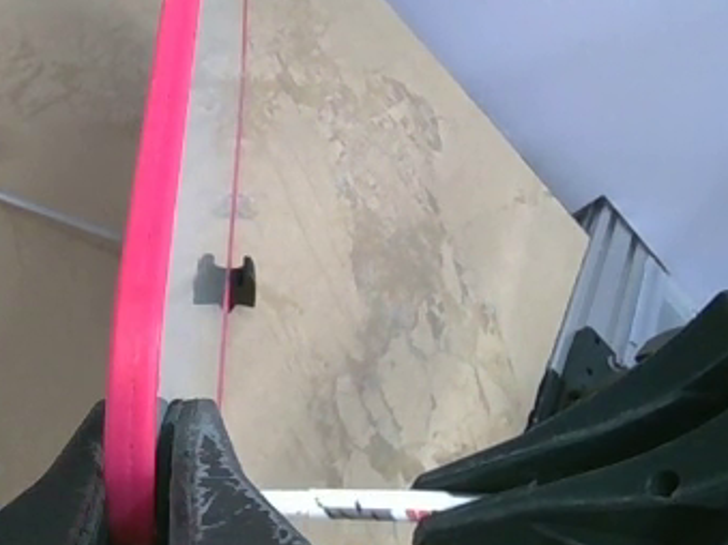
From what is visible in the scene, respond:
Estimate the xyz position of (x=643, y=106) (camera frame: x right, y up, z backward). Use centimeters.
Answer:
(23.9, 14.5, -85.4)

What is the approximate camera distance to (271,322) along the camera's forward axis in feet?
1.723

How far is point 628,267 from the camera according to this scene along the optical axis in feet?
2.941

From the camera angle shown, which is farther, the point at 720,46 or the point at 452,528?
the point at 720,46

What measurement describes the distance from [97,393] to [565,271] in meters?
0.498

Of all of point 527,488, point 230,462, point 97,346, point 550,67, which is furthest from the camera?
point 550,67

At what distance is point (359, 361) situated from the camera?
0.566 metres

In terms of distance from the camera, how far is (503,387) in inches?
26.20

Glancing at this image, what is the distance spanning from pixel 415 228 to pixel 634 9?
0.970ft

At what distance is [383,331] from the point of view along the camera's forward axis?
0.597 metres

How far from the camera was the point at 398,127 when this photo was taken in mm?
735

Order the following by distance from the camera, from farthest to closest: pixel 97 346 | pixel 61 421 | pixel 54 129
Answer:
pixel 54 129 → pixel 97 346 → pixel 61 421

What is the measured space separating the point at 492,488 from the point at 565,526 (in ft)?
0.085

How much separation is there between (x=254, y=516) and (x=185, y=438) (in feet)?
0.085

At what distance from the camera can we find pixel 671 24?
811 millimetres

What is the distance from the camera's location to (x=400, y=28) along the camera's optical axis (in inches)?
32.26

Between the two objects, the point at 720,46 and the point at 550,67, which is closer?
the point at 720,46

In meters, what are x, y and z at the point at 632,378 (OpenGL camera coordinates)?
(0.083, -0.034, -0.309)

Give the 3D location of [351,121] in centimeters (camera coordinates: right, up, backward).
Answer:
(-1.2, 11.2, -69.1)

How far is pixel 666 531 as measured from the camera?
302 millimetres

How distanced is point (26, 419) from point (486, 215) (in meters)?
0.467

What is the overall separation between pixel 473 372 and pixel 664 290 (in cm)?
35.0

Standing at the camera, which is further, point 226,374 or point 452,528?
point 226,374
